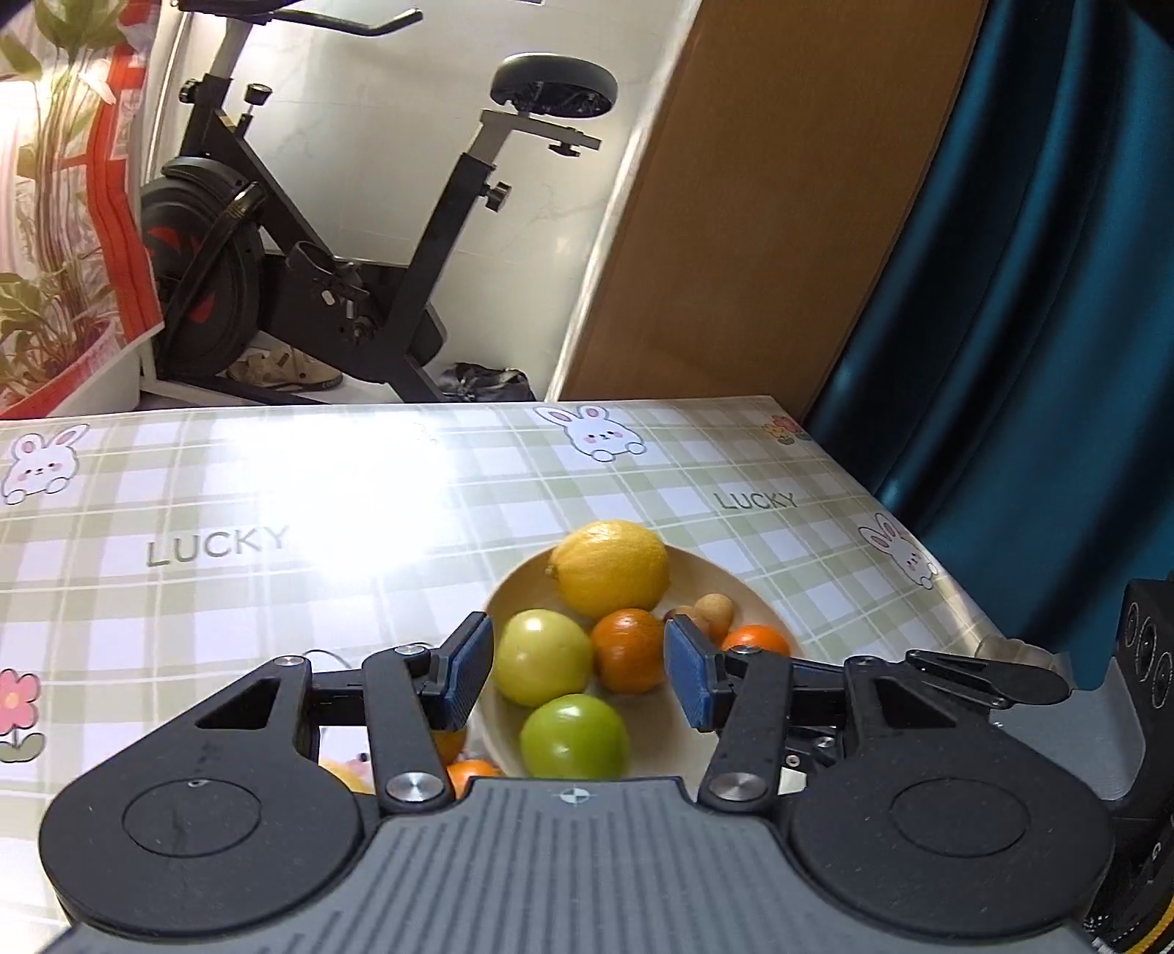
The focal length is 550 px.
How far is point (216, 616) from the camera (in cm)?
23.0
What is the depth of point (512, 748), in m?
0.218
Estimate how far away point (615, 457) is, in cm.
43.8
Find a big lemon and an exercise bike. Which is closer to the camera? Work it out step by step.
Big lemon: at (613, 564), depth ≈ 27.1 cm
Exercise bike: at (230, 293), depth ≈ 86.6 cm
Compare the depths: 27.1 < 86.6
Closer: big lemon
